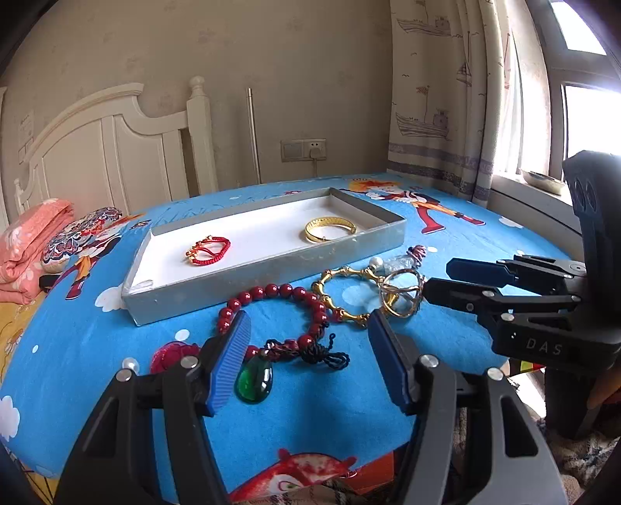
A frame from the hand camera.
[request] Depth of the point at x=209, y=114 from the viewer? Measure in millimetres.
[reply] Around 735 millimetres.
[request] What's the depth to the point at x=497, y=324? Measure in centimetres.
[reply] I'd say 8.7 centimetres.
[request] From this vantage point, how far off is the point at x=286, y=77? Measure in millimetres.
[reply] It's 730 millimetres away.
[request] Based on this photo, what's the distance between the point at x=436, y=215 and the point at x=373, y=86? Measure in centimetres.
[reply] About 74.7 centimetres.
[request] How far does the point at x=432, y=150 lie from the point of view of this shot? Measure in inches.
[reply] 23.5 inches.
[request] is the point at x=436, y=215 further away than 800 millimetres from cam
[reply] no
